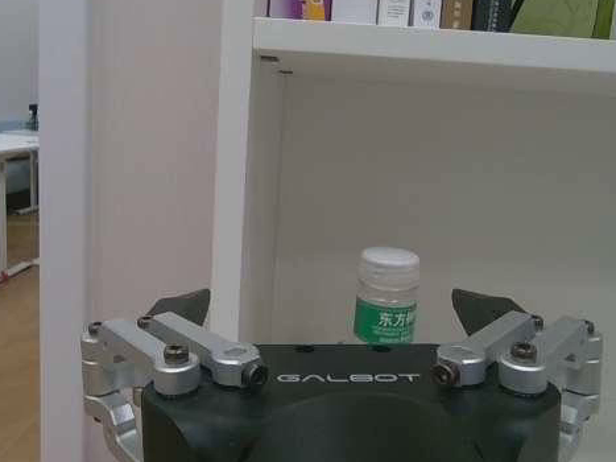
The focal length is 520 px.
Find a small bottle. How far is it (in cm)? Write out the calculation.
Location: (389, 271)
Edges: (358, 293), (416, 299)
Size in the image = √((416 − 358)² + (299 − 293)²) = 58 px
Physical size ≈ 3.8 cm
Distance = focal length × physical size ÷ size in the image = 520 × 3.8 ÷ 58 = 34.1 cm
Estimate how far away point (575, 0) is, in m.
0.394
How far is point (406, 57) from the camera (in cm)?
29.2
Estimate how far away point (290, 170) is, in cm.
54.5
